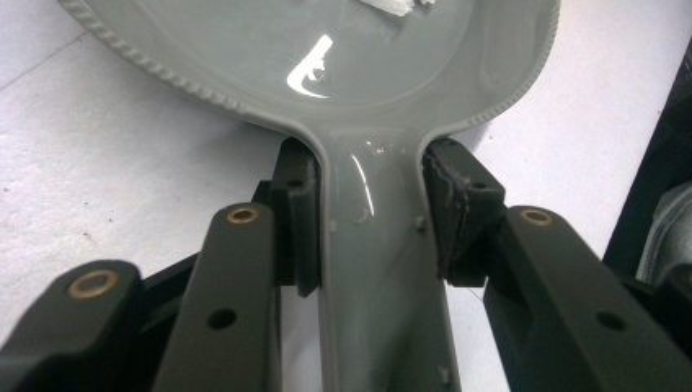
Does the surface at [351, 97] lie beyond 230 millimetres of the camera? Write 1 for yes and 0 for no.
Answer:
0
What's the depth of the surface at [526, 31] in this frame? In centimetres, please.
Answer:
The depth is 13.4 centimetres.
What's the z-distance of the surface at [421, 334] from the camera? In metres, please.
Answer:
Looks like 0.082 metres.
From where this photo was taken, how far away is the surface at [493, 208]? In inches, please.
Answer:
I'd say 3.1 inches.
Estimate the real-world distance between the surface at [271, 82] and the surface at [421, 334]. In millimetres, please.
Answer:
roughly 84 millimetres
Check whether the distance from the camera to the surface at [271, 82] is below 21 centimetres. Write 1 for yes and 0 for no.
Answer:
1
